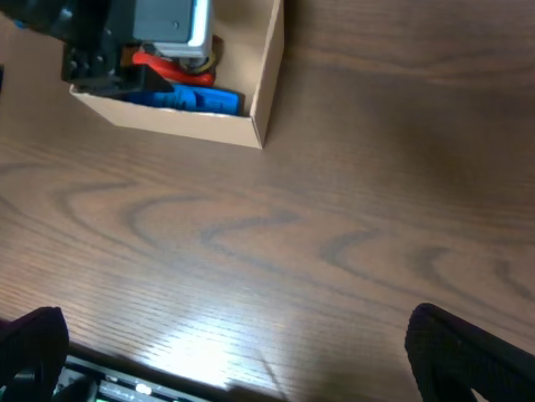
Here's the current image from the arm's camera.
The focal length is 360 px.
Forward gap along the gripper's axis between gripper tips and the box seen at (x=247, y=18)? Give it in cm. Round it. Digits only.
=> 43
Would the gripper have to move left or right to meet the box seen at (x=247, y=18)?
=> right
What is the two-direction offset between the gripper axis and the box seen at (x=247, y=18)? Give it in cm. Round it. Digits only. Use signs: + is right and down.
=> [2, -9]
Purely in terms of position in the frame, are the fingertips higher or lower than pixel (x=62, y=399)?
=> higher
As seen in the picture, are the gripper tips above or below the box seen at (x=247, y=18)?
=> below
